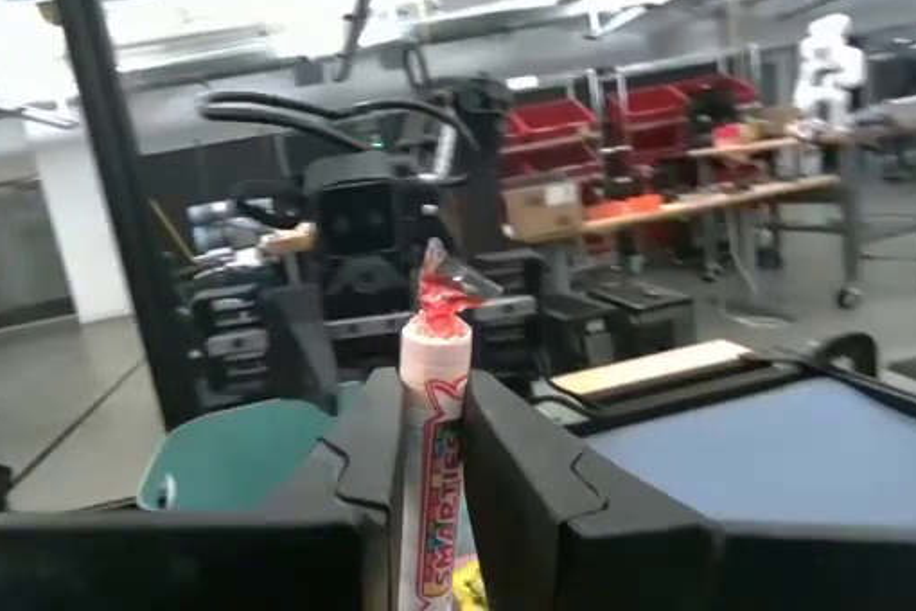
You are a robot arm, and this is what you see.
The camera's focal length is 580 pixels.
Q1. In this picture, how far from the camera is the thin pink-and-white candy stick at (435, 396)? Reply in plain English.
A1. From the viewpoint of this photo, the thin pink-and-white candy stick at (435, 396) is 4 inches away.

